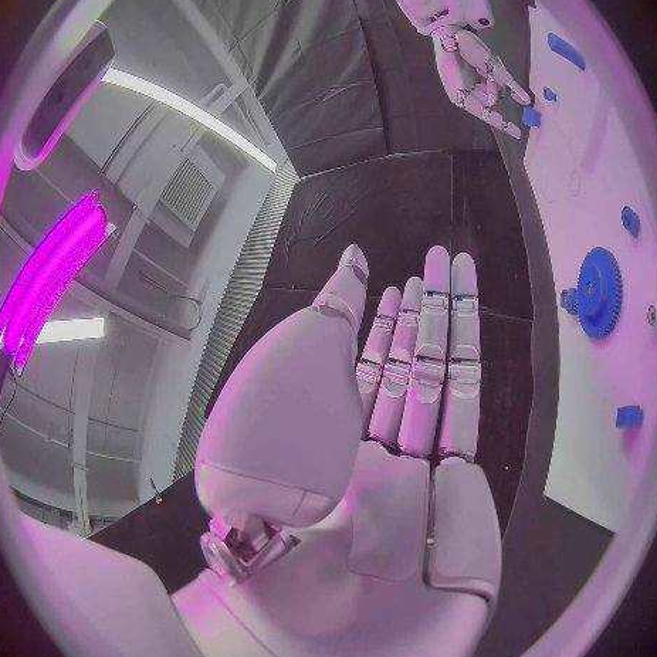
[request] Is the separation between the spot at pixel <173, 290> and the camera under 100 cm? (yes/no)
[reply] No.
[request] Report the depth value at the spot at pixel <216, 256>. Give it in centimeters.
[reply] 175.6 cm.
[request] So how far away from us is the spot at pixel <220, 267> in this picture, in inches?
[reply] 66.5 in.
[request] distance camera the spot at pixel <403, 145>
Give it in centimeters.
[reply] 102.8 cm.
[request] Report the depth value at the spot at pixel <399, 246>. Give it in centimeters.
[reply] 81.7 cm.
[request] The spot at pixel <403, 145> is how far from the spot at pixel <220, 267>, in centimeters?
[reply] 177.8 cm.
